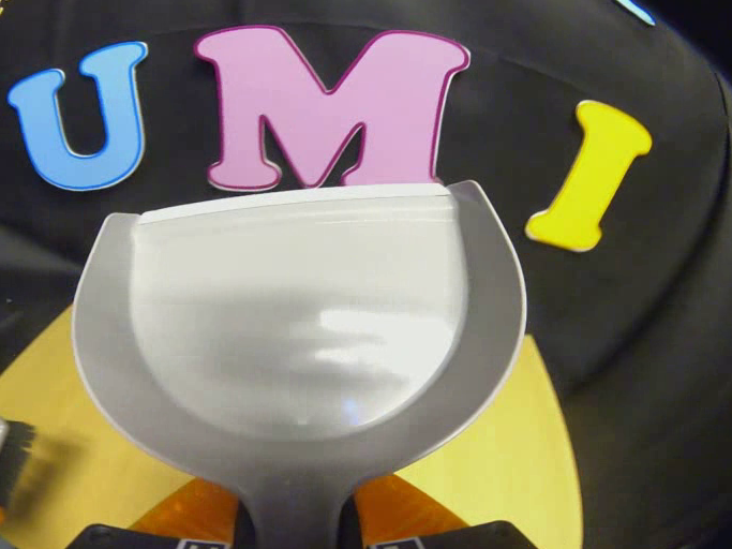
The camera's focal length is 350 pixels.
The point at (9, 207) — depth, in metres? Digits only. 0.390
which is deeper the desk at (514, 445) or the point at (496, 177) desk at (514, 445)
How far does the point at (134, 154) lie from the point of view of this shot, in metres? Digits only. 0.349
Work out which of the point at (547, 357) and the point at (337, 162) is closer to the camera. point at (337, 162)
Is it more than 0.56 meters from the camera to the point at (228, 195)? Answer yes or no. no
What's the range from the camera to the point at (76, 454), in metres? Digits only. 0.309
